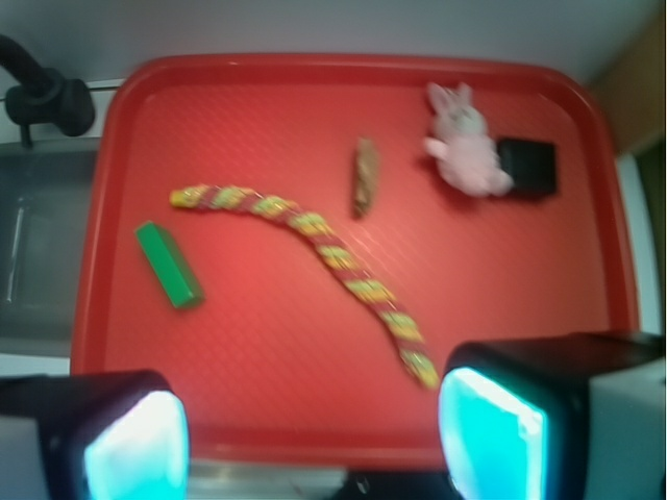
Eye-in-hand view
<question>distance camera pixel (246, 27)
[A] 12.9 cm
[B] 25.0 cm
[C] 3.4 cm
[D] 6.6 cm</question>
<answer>B</answer>
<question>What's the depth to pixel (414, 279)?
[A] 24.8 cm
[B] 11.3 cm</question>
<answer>A</answer>
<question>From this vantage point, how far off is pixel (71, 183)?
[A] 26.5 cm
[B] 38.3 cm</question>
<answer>A</answer>
